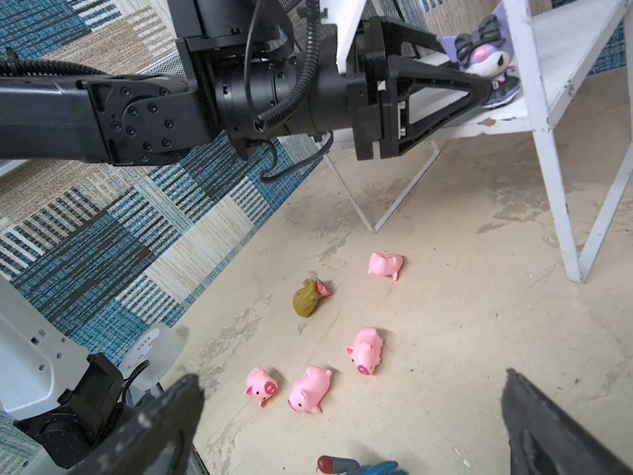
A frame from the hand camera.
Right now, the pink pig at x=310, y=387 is 0.255 metres from the gripper tips.
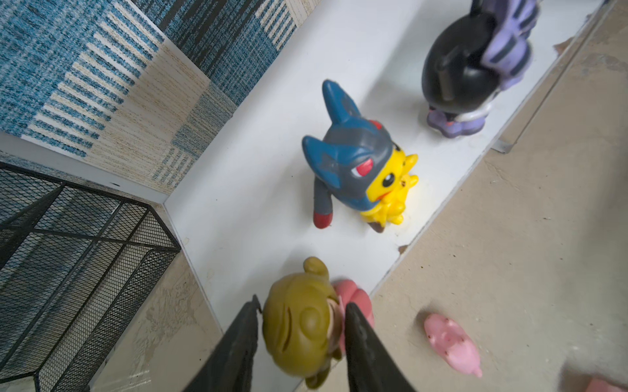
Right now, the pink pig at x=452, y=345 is 0.180 metres from the gripper tips.
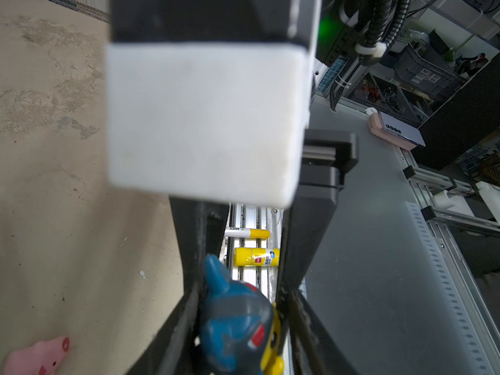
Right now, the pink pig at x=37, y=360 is 0.240 metres from the gripper tips.
